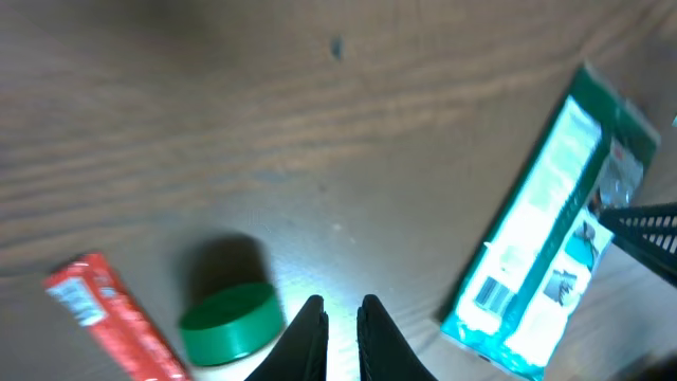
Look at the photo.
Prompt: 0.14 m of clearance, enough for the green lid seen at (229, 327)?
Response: Yep.

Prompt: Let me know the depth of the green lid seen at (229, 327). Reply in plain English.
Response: The distance from the camera to the green lid seen at (229, 327) is 0.20 m.

